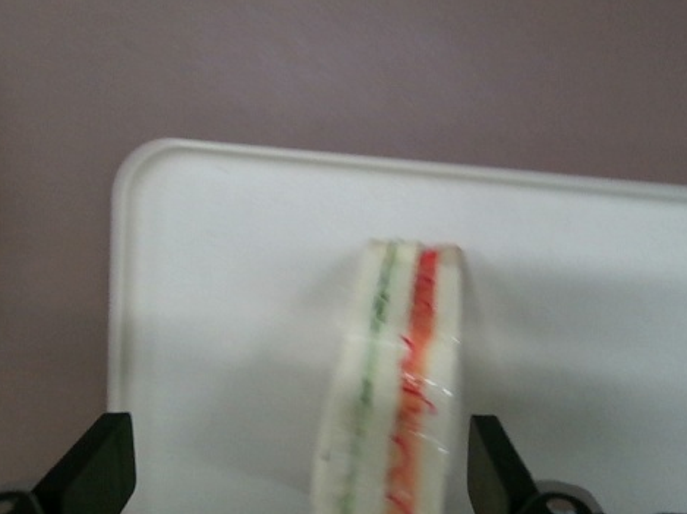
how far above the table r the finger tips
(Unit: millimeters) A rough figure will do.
139
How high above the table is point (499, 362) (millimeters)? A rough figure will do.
0
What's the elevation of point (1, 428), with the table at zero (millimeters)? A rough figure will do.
0
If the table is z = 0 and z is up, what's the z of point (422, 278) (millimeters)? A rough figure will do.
17
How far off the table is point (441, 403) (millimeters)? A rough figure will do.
59
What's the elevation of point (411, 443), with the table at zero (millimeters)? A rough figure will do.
75
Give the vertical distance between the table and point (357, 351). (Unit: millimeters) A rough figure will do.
49
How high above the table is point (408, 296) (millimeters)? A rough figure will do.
27
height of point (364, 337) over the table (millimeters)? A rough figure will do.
43
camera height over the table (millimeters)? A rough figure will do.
291
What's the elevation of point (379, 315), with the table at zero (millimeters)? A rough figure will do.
35
